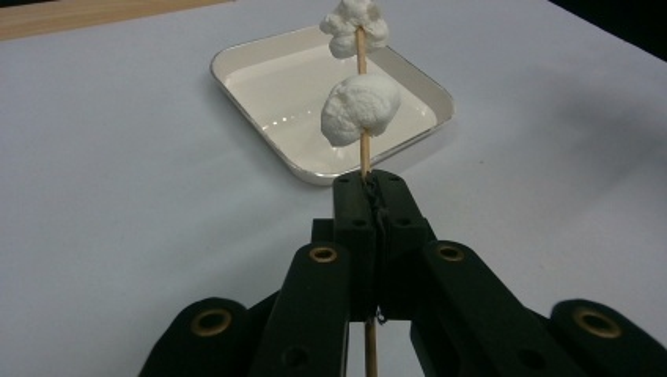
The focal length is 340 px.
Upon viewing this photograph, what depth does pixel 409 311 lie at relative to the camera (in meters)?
0.08

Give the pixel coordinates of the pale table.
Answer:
[101, 204]

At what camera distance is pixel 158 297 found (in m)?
0.17

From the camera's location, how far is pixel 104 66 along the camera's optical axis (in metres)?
0.26

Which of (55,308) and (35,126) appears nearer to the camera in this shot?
(55,308)

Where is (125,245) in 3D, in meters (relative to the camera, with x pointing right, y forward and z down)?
(-0.111, 0.180, 0.030)

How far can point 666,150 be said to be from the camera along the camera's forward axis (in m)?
0.30

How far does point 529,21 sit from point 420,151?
30.6 cm

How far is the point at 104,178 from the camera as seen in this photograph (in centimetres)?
20.4

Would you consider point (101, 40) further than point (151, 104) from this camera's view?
Yes

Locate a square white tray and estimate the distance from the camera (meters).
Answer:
(236,77), 0.274 meters

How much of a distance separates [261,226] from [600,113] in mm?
330

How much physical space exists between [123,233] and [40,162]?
0.253 feet

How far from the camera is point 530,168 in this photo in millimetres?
260

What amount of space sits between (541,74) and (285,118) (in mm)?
275

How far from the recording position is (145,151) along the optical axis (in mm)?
220

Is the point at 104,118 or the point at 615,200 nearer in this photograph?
the point at 104,118

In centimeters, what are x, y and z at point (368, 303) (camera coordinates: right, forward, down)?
(0.8, 7.9, 2.7)

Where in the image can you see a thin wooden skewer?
(362, 154)

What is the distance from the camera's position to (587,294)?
0.658 ft
